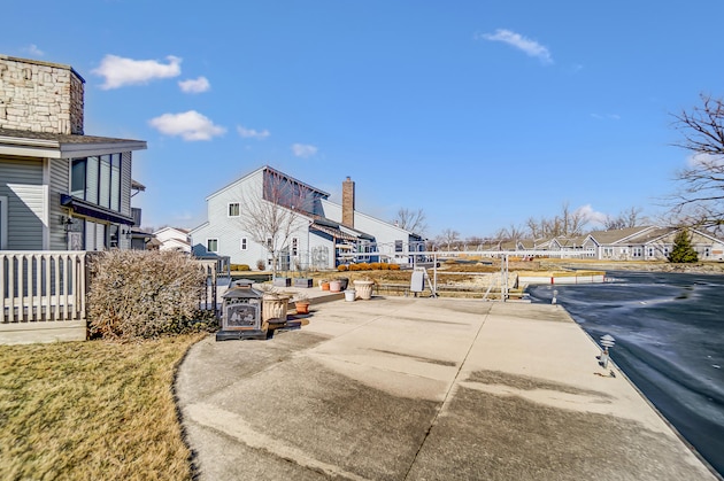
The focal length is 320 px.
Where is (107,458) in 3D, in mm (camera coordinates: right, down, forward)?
(-2175, 1866, 2779)

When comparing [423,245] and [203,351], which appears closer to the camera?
[203,351]

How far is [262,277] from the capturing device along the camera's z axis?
20284mm

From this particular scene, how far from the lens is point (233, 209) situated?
2798 cm

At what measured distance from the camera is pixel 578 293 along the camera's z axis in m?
19.4

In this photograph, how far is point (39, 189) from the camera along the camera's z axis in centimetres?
862

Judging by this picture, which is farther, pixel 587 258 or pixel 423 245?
pixel 587 258

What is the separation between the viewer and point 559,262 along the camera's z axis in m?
54.1

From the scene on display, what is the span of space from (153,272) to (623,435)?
752 cm

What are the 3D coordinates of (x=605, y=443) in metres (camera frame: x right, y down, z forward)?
(2.44, 2.04, 3.24)

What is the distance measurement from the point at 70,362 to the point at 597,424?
282 inches

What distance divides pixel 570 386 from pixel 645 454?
1.55 m

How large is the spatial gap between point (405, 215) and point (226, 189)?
4284 centimetres

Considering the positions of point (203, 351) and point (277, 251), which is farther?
point (277, 251)

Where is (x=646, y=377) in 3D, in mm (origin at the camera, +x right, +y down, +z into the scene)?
(5651, 2719, 6416)

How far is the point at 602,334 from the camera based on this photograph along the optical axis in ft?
31.5

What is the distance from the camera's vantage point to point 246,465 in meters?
2.75

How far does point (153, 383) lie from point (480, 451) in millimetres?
4067

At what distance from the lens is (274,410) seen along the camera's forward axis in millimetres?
3685

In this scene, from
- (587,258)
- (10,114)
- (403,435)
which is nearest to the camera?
(403,435)

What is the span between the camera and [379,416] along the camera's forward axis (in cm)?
363

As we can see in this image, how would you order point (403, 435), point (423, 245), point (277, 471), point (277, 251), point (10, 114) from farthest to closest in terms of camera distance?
1. point (423, 245)
2. point (277, 251)
3. point (10, 114)
4. point (403, 435)
5. point (277, 471)

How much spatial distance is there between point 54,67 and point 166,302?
34.7ft
